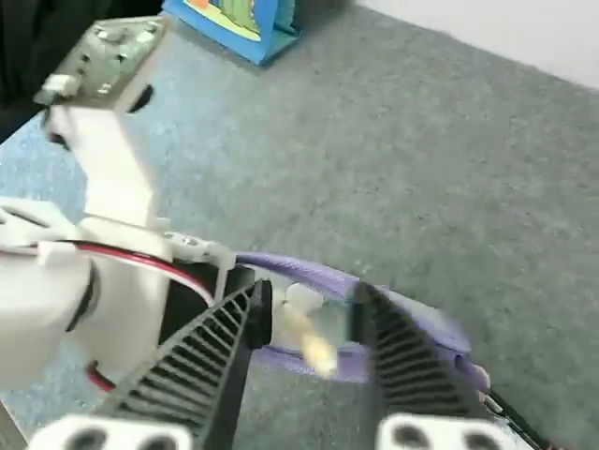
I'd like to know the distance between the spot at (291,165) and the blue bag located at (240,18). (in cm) about 24.1 cm
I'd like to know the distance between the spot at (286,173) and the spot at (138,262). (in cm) about 29.1 cm
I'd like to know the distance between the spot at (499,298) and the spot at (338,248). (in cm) about 13.9 cm
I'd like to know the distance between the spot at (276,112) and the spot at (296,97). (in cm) about 3.1 cm
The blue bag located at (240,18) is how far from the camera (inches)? about 21.7 in
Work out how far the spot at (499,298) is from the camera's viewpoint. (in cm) about 34.1 cm
